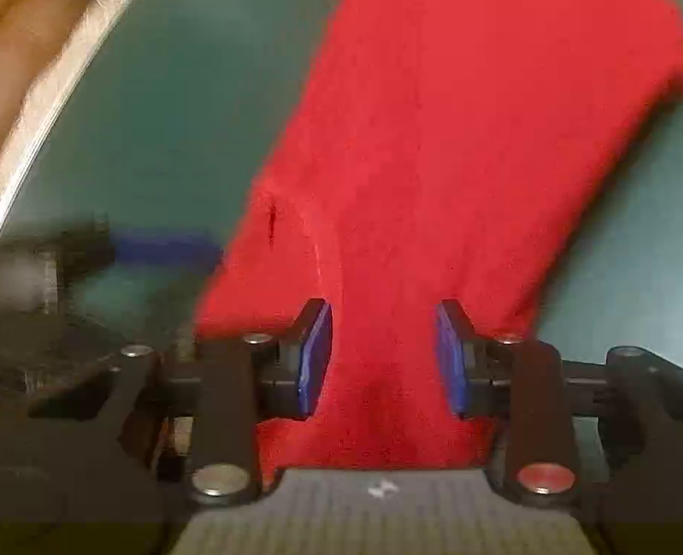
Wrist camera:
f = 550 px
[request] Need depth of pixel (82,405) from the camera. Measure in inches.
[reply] It's roughly 3.3in from the lens.
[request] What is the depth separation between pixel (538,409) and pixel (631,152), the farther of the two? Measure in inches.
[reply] It's 5.2in deeper.
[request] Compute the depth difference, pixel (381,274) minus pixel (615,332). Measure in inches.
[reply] 1.4in behind.
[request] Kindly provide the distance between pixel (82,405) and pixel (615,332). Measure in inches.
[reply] Straight line: 7.0in.
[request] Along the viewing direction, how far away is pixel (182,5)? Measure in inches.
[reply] It's about 23.5in away.
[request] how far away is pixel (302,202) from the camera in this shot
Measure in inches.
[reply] That's 10.7in.
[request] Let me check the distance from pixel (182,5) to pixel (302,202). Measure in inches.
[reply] Roughly 18.5in in a straight line.
